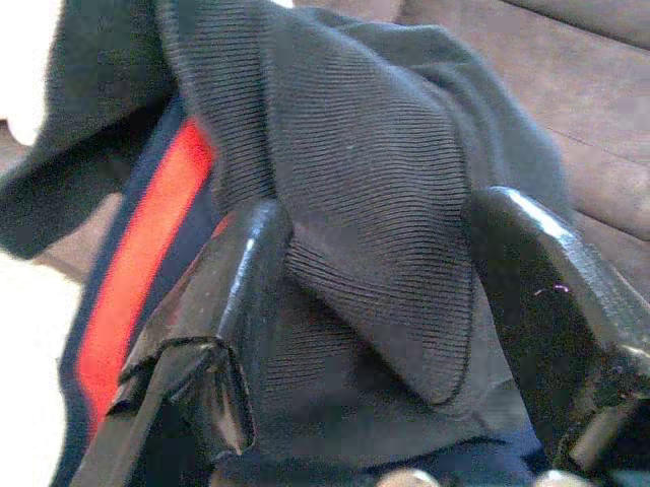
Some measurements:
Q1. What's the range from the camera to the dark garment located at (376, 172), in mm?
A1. 107 millimetres, roughly.

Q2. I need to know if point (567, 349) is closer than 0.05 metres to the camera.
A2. no

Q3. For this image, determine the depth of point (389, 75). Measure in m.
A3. 0.118 metres.

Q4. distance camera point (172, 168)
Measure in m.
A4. Maybe 0.105 metres.

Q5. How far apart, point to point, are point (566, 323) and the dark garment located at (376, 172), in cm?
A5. That's roughly 5.8 centimetres.

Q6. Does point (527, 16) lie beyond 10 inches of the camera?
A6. yes

